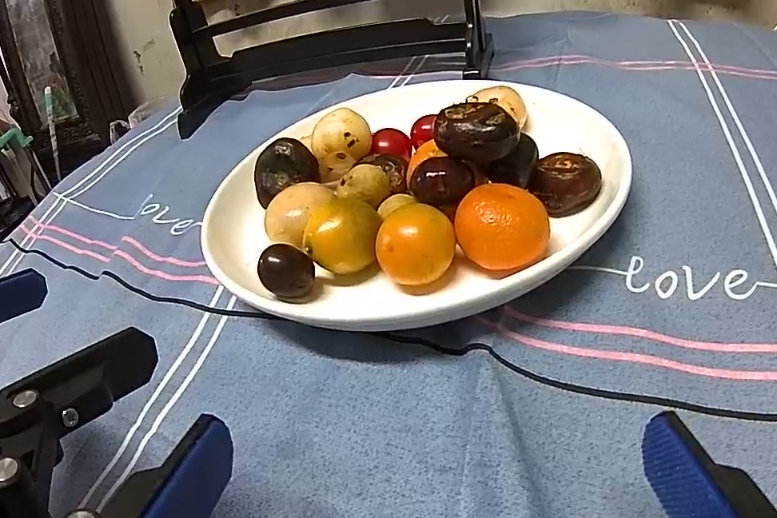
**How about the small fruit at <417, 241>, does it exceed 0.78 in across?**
yes

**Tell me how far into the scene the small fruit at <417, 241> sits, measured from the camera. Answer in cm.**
roughly 22.0 cm

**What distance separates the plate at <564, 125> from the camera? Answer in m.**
roughly 0.315 m

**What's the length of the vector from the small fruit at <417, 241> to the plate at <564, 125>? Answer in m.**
roughly 0.159 m

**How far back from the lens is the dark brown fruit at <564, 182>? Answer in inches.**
roughly 10.0 in

